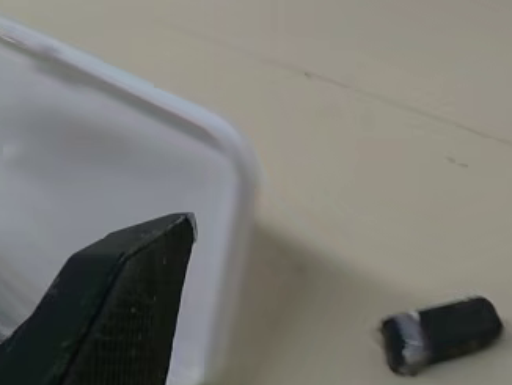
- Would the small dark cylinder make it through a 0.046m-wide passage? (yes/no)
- Yes
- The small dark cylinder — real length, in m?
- 0.042m
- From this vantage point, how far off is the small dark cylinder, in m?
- 0.206m
